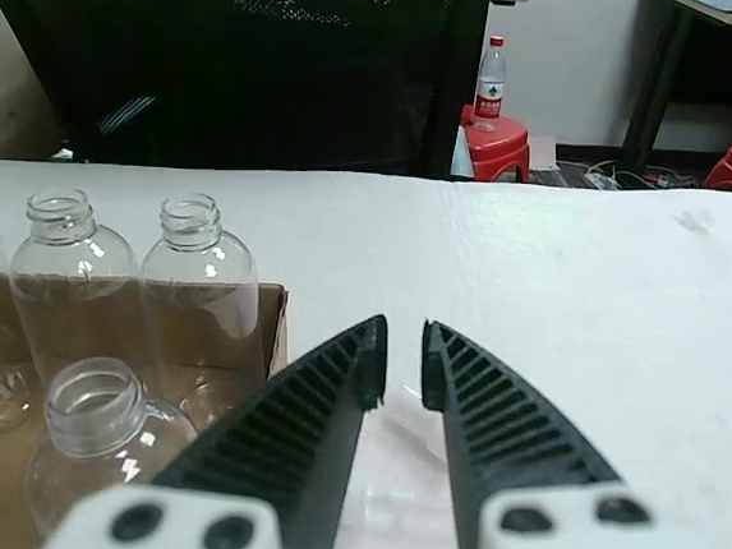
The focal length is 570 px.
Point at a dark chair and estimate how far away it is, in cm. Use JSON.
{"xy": [256, 54], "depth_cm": 58.5}
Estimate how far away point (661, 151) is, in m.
2.254
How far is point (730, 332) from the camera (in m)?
0.371
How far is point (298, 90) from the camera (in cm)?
62.3
